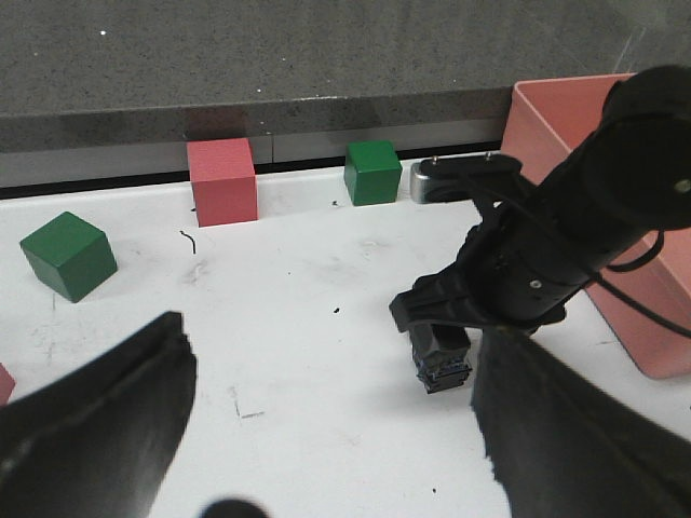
Q1. The point at [549, 292] is how far from the camera?
A1. 11.8 inches.

Q2. In this image, which is closer: the point at [259, 126] or the point at [26, 325]?
A2. The point at [26, 325].

Q3. Find the depth of the point at [545, 38].
A3. 26.2 inches.

Q4. distance from camera to the point at [557, 56]?
A4. 25.0 inches.

